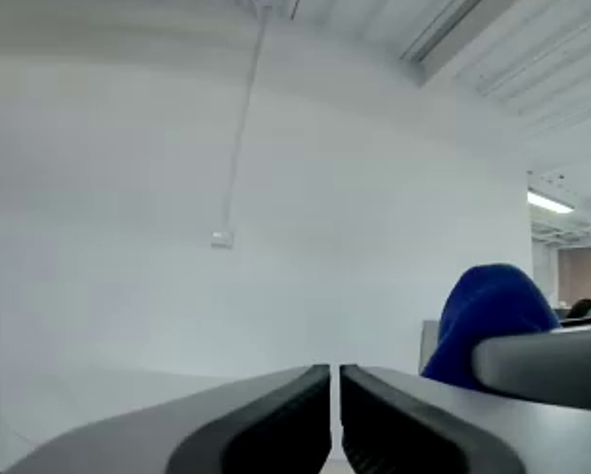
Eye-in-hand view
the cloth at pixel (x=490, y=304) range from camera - 0.11 metres
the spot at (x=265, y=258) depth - 1.24 metres
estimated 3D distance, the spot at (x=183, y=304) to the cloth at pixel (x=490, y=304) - 1.19 metres
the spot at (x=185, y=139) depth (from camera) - 1.22 metres
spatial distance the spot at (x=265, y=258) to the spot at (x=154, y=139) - 0.72 metres
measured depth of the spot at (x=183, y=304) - 1.14 metres
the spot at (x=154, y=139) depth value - 1.19 metres
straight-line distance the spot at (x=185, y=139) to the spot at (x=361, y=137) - 0.86 metres
